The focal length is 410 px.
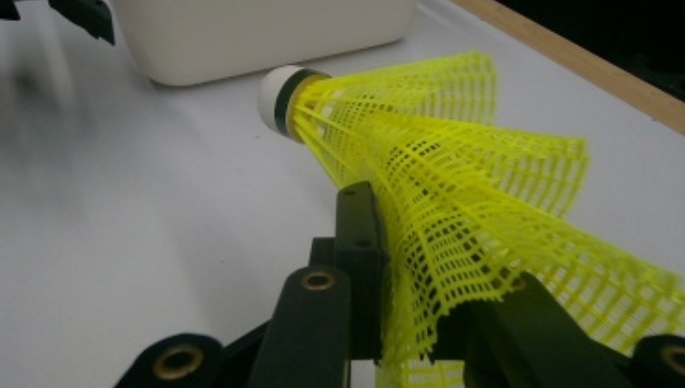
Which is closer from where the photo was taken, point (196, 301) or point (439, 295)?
point (439, 295)

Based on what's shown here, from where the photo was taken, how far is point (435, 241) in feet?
0.237

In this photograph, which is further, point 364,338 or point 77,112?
point 77,112

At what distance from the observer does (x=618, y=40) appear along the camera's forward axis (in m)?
1.236

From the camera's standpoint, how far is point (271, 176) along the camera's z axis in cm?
25.5

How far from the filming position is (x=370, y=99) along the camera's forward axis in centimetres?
11.2

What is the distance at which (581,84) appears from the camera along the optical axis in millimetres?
351

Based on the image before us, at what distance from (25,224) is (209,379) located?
8.88 inches

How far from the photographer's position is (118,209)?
0.758 feet

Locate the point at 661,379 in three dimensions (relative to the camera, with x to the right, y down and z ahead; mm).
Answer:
(41, 24, 50)

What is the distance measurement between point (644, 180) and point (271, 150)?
25.8cm

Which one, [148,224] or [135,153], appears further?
[135,153]

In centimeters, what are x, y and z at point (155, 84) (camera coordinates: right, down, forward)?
(-14.2, -8.3, 31.2)

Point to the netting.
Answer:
(447, 153)

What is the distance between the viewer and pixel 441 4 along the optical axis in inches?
17.56

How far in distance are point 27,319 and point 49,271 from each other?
0.025 metres

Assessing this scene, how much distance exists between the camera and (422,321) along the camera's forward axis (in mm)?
68

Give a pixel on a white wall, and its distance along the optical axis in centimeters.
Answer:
[260,13], 28.8 centimeters

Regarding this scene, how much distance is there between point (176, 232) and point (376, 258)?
178 millimetres
